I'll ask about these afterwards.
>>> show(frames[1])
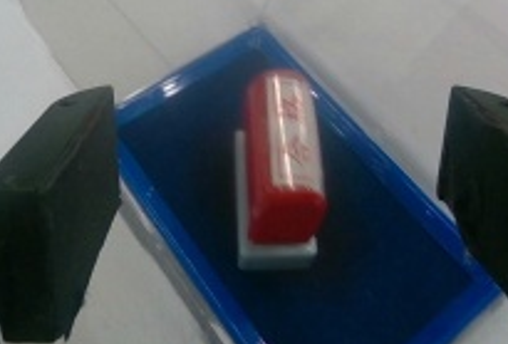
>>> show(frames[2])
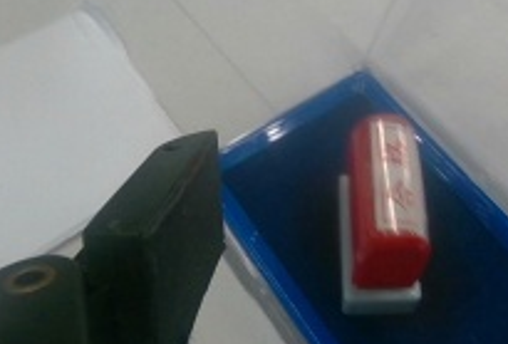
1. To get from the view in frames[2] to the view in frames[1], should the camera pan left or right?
right
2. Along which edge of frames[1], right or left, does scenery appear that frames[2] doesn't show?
right
